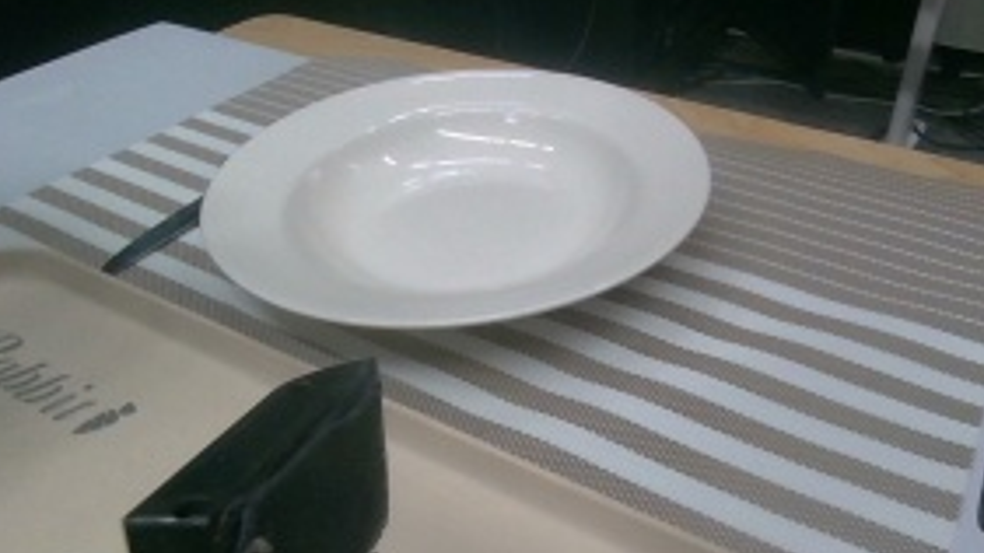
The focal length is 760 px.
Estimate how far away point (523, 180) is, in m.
0.373
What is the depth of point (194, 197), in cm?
38.1
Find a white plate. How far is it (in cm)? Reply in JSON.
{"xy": [456, 197], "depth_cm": 36.5}
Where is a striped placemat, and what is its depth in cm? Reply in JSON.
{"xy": [751, 393], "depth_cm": 27.6}
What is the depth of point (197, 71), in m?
0.500
